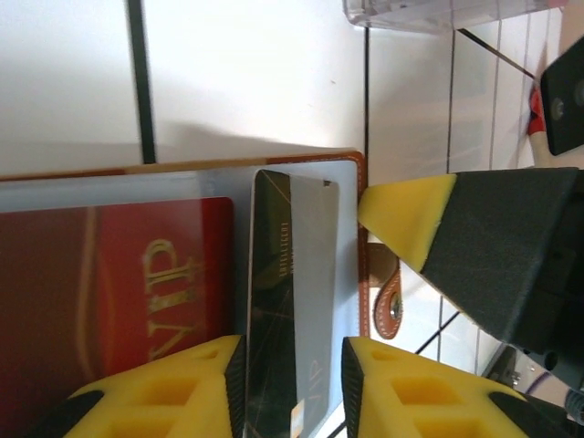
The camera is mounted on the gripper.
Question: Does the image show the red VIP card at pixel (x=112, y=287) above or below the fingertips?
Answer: above

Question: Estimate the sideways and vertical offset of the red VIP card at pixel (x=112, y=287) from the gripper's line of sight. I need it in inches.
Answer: 1.4 to the left, 1.2 up

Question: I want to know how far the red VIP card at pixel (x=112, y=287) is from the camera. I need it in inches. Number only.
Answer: 2.7

